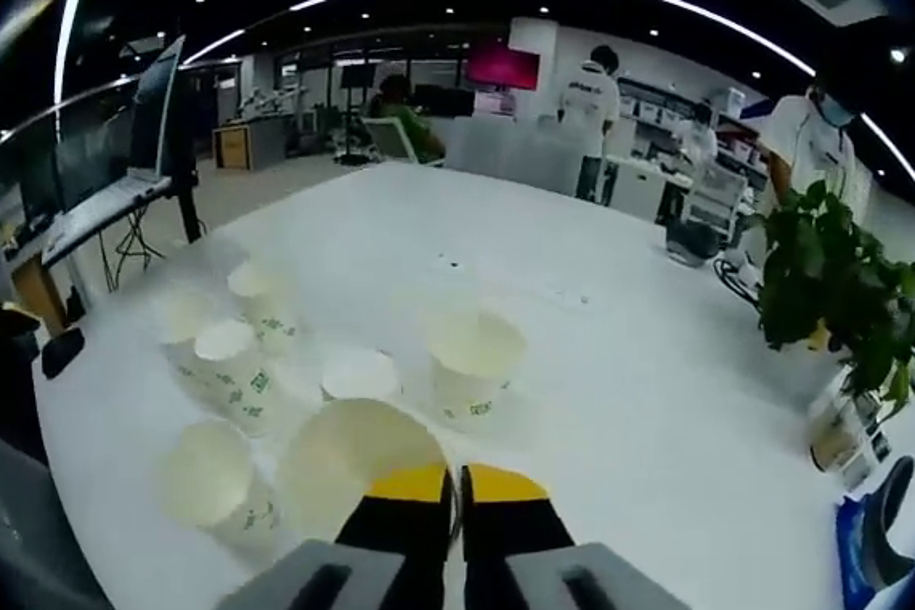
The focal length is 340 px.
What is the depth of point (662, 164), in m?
2.29
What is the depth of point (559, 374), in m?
0.34
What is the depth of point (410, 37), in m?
4.01
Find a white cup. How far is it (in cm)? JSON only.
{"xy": [475, 345], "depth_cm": 25.2}
